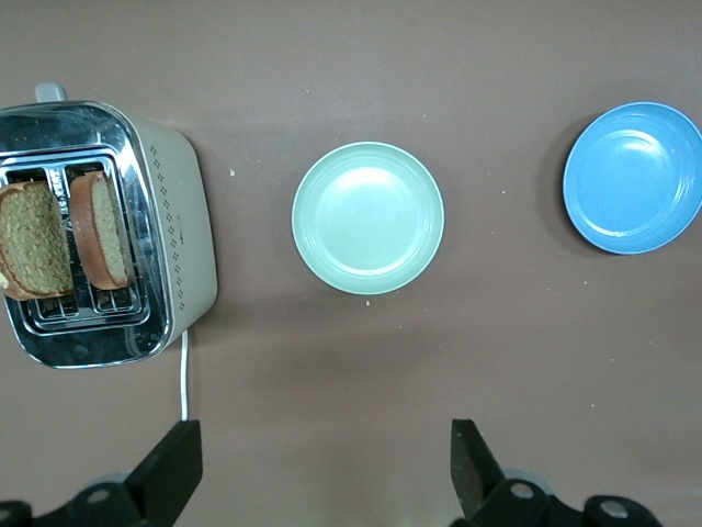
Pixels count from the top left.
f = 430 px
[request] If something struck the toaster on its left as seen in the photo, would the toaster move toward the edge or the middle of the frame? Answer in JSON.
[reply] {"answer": "the middle"}
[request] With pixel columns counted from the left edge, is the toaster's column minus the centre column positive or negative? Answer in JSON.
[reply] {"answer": "negative"}
